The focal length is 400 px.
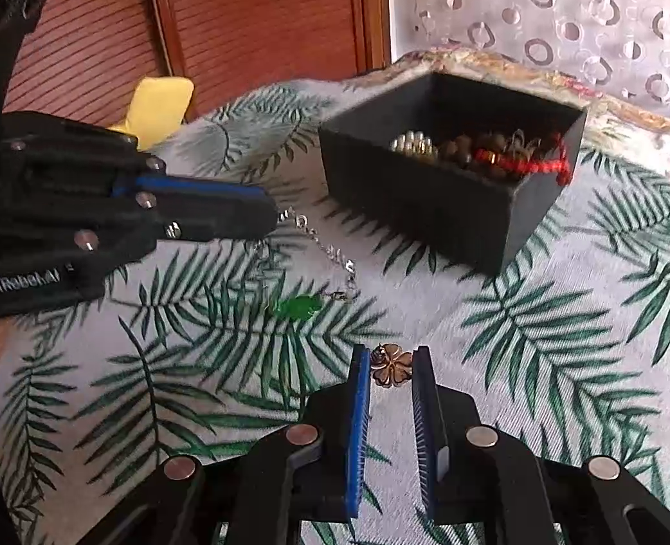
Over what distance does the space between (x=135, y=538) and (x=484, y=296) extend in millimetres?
180

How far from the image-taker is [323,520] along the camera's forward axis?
69 millimetres

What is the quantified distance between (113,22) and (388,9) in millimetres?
1810

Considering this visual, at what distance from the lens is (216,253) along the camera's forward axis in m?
0.249

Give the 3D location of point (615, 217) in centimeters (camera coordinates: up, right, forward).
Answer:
(3.6, 18.3, 21.2)

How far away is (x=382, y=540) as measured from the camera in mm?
120

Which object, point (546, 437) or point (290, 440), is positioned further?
point (546, 437)

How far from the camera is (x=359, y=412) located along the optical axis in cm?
8.8

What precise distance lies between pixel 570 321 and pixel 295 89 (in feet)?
1.346

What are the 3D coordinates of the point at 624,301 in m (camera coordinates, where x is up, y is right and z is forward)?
(-0.017, 0.151, 0.168)

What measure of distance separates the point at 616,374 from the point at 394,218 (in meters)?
0.148

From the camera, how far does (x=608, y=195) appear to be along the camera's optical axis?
0.746ft

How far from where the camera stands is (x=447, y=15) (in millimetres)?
1779

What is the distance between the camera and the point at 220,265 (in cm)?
24.0

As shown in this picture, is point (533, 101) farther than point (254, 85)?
No

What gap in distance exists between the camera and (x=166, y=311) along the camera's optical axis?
0.220 m

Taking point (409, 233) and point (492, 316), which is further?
point (409, 233)

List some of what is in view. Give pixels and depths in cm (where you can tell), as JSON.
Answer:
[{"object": "red bead string", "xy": [550, 167]}, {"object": "green pendant", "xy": [300, 307], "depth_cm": 20.5}, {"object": "black open box", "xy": [444, 175], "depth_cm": 17.8}, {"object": "thin silver chain", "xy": [327, 249]}, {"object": "yellow cloth", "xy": [162, 100], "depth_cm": 59.0}]
